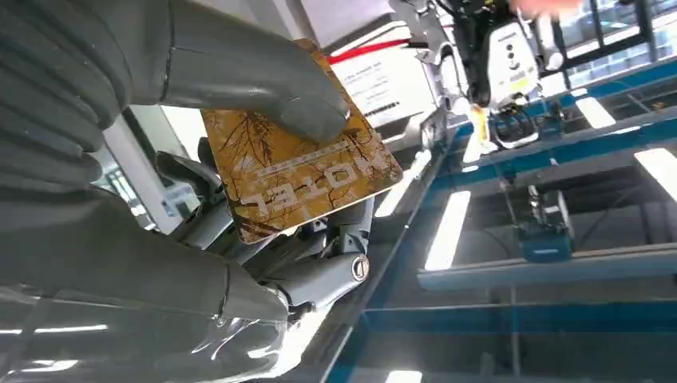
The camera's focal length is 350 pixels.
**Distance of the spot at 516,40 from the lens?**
Roughly 166 centimeters.

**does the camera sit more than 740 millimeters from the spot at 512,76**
Yes.

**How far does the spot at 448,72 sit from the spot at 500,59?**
Roughly 25 centimeters.

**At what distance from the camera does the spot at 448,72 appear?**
Roughly 179 centimeters.

